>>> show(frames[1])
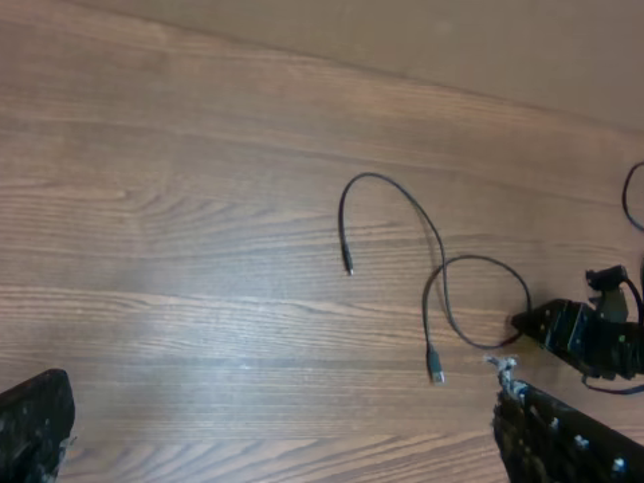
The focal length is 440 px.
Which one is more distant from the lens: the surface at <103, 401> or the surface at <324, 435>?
The surface at <324, 435>.
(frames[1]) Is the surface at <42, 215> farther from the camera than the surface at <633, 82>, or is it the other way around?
The surface at <633, 82>, I'd say.
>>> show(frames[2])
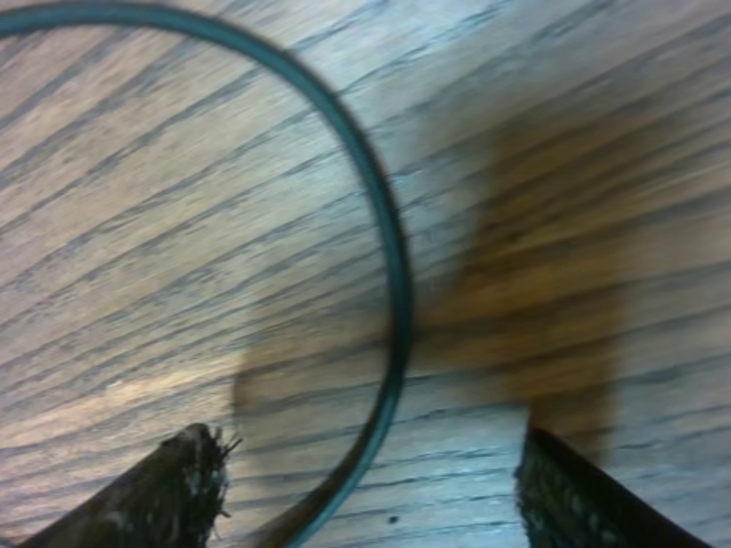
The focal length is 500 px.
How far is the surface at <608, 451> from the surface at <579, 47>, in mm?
Straight line: 73 mm.
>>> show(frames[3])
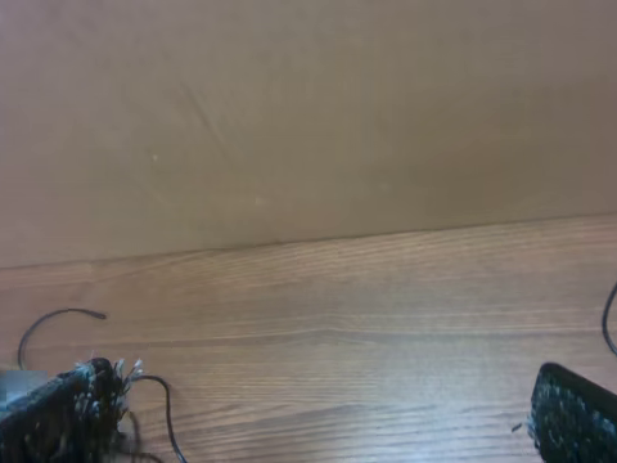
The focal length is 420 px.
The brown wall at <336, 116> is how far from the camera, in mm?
Close to 480 mm.
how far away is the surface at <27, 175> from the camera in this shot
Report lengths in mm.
Maybe 626 mm.
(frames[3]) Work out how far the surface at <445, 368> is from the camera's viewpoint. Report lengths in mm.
Maybe 521 mm.
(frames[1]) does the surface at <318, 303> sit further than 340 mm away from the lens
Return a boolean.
true
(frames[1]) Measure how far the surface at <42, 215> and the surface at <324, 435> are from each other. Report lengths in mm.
I get 415 mm.
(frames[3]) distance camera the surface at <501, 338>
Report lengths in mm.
Roughly 521 mm from the viewpoint.
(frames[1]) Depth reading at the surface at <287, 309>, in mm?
Roughly 546 mm from the viewpoint.
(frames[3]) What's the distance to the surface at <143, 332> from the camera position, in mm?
The depth is 691 mm.
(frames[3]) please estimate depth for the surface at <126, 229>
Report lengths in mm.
Around 721 mm.
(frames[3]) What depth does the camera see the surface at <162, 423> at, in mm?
593 mm from the camera.
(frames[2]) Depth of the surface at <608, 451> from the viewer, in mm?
Depth: 94 mm.
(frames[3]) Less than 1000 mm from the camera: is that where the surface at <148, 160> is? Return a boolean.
true
